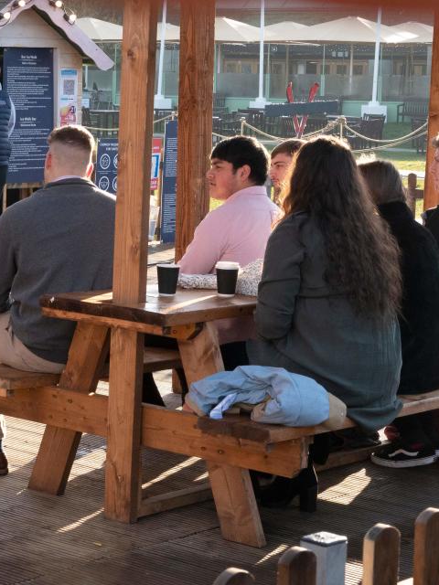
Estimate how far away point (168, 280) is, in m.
3.955
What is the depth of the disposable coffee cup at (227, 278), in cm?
407.0
